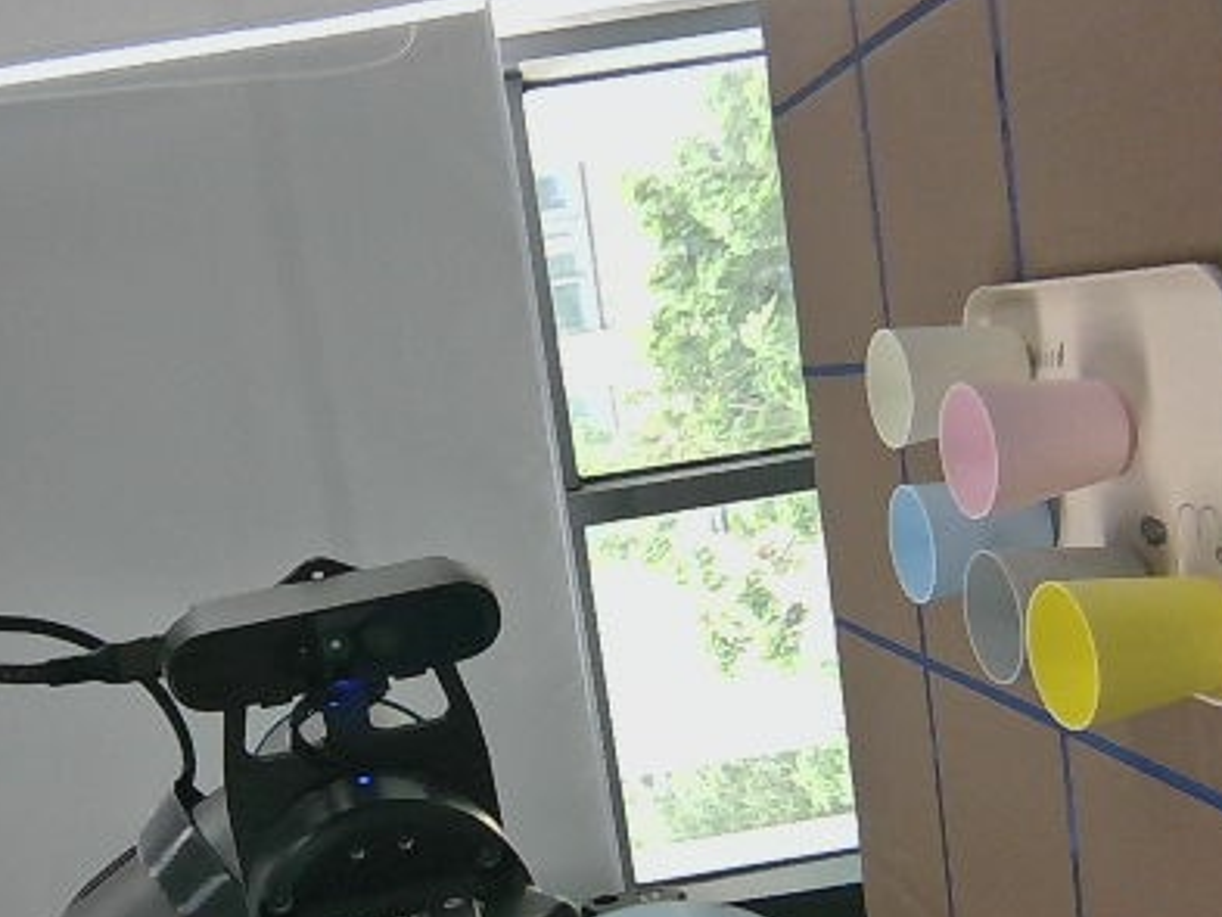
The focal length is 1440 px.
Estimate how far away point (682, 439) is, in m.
2.66
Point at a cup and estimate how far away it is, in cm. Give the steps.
Location: (1021, 442)
Edges: (1035, 384), (1039, 499)
Apparent size = √((1039 - 1035)² + (499 - 384)²) = 115 px
Physical size ≈ 6.3 cm
Distance from the camera = focal length · physical size / apparent size = 1440 · 6.3 / 115 = 78.9 cm
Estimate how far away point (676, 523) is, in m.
2.69
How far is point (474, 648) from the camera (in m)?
0.37
